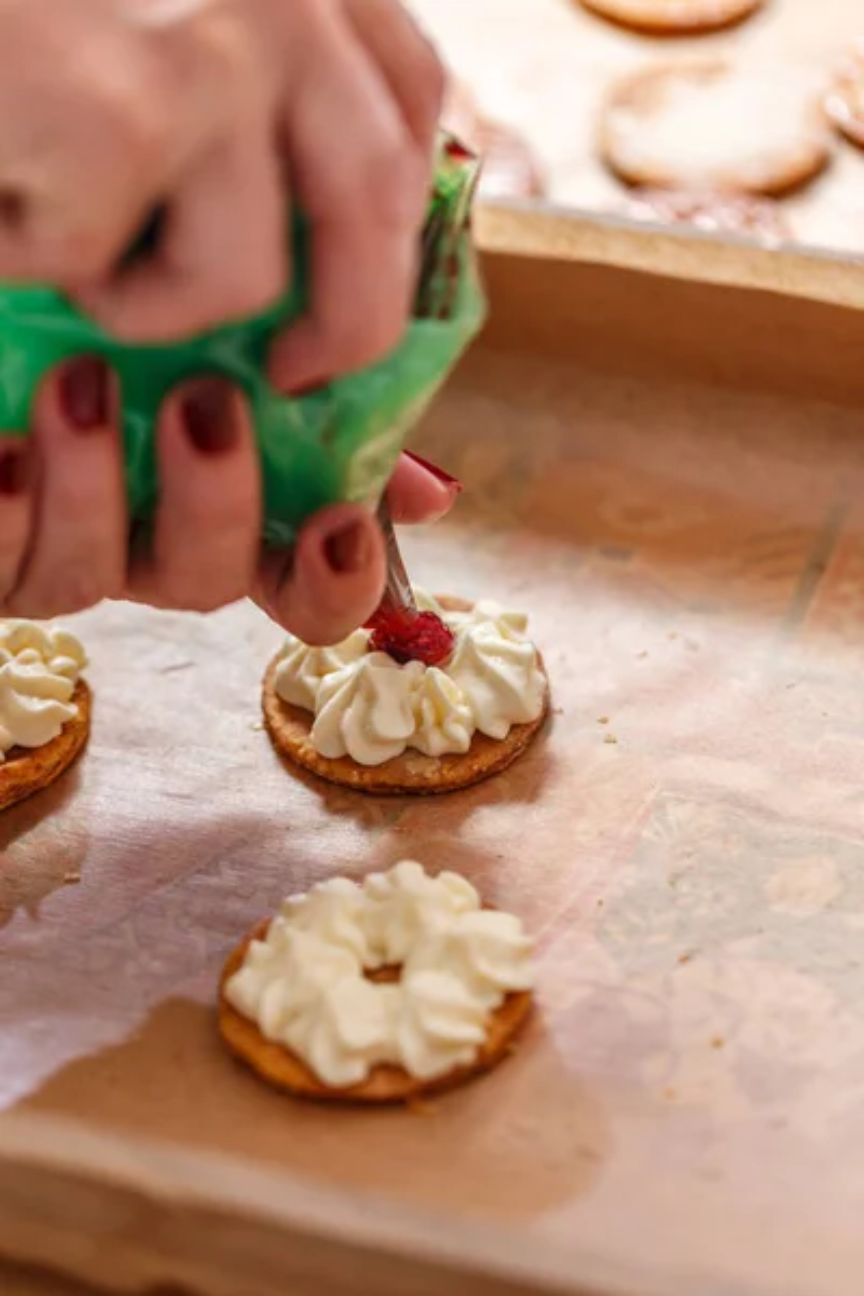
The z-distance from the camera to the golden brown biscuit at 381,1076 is 19.1 in.
